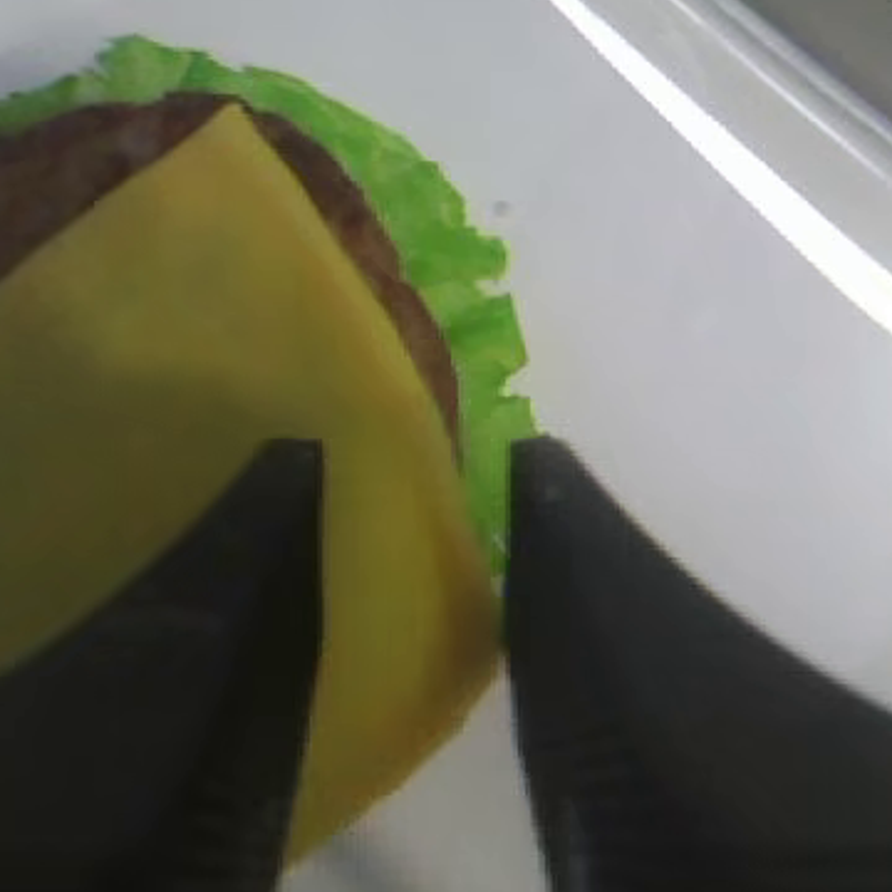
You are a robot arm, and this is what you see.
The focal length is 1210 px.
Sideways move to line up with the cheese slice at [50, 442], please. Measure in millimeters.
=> Left 48 millimeters.
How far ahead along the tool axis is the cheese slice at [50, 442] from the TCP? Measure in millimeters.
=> Approximately 36 millimeters.
